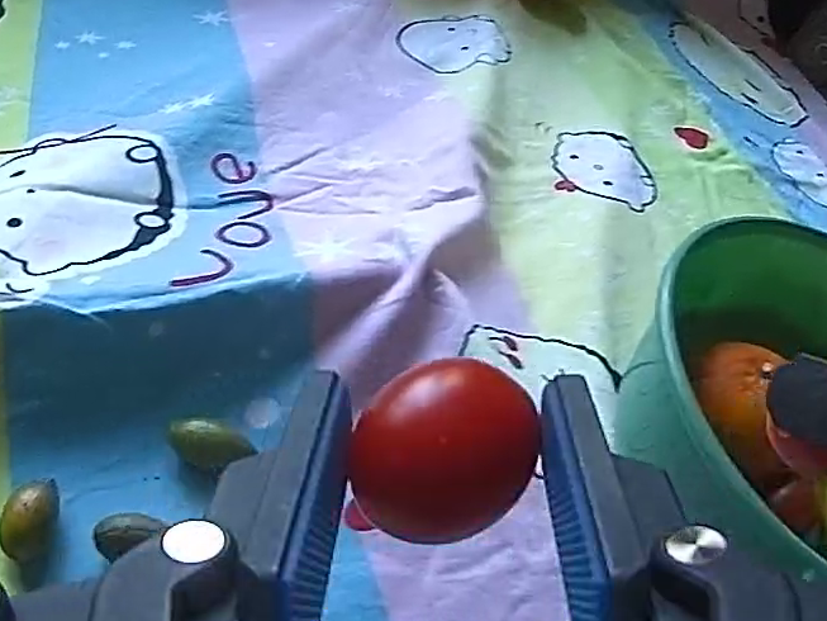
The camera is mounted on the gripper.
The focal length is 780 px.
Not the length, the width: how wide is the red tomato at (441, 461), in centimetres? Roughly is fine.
3 cm, roughly.
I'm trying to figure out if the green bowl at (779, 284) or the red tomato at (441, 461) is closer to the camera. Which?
It looks like the red tomato is nearer.
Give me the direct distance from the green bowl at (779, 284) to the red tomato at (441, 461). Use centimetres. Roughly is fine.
approx 30 cm
